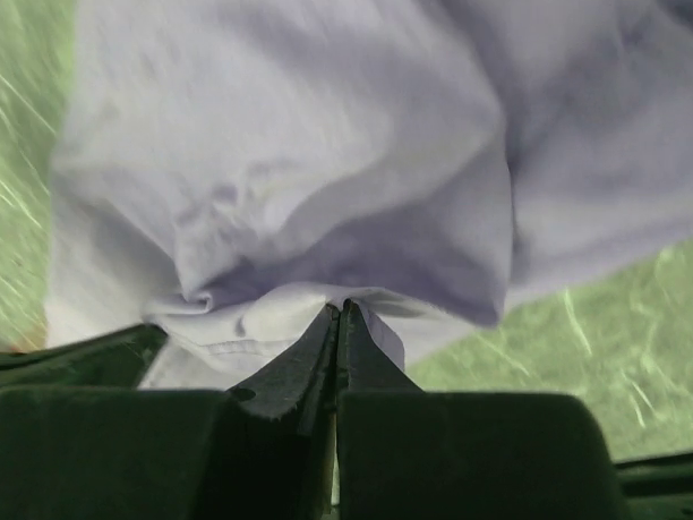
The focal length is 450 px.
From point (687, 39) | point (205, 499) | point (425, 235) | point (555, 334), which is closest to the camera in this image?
point (205, 499)

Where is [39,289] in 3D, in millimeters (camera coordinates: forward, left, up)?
(412, 282, -27)

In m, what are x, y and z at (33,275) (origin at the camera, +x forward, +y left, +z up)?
(0.397, 0.277, -0.014)

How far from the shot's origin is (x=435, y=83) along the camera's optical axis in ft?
0.449

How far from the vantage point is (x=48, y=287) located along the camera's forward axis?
1.247 feet

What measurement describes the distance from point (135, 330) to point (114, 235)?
6.9 cm

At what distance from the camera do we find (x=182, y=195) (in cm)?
22.1

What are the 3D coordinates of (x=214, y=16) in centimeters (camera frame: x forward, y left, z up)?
(14.7, 4.4, 8.0)

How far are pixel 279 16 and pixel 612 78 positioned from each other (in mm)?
101

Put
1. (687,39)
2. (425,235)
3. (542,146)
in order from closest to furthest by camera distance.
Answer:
(687,39) < (542,146) < (425,235)

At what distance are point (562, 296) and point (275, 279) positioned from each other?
0.443ft

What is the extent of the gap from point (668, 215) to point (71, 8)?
9.58 inches

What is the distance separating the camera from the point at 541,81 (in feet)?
0.421

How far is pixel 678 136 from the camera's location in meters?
0.119

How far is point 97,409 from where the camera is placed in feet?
0.111

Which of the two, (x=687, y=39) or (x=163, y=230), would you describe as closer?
(x=687, y=39)

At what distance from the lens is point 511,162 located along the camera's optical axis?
14.7cm

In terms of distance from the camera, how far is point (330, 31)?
5.45 inches

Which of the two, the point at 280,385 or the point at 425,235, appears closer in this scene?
the point at 280,385

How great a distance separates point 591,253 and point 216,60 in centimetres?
14.9

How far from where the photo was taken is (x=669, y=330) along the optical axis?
0.572 feet

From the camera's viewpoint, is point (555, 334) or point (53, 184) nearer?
point (555, 334)

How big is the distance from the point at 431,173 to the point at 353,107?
0.035 m
